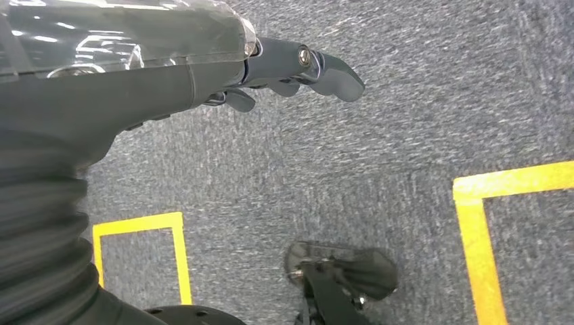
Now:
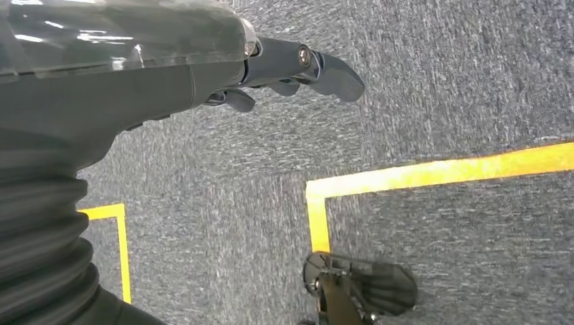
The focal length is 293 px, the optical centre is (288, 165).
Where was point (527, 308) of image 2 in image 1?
[513, 294]
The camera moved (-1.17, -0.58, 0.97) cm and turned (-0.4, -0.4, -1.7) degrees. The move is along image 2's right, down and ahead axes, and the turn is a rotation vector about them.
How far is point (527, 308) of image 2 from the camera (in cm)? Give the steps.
Same point in image 1: (513, 294)
Lens distortion: small
Corrected for the turn = (513, 294) rotated by (0.4, 0.4, 1.7) degrees = (512, 299)
Disparity in x = 512 - 527 = -15 px
Pixels from centre = 512 - 288 = 224 px
Depth = (focal length * move right - pixels from centre * move ahead) / disparity = (293 * (-1.17) - 224 * 0.97) / (-15) = (-342.81 - 217.28) / (-15) = -560.09 / (-15) = 37.3 cm
